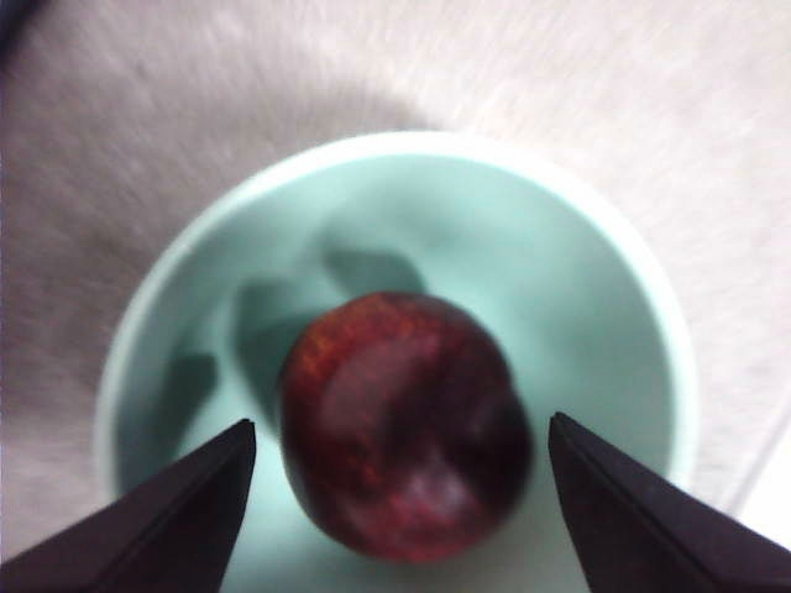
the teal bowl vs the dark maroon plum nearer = dark maroon plum
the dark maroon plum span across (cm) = 5.2
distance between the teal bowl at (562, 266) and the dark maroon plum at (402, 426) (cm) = 5.7
